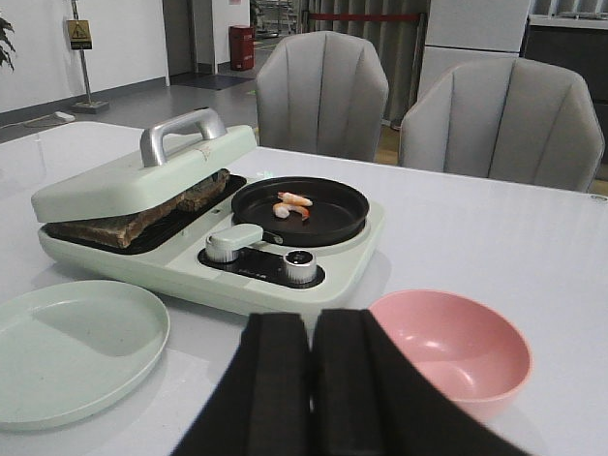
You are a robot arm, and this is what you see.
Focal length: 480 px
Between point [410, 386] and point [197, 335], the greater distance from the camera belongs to point [197, 335].
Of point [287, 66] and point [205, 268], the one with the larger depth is point [287, 66].
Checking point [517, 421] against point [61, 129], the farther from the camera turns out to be point [61, 129].
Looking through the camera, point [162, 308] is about 18 inches away.
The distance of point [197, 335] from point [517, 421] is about 11 inches.
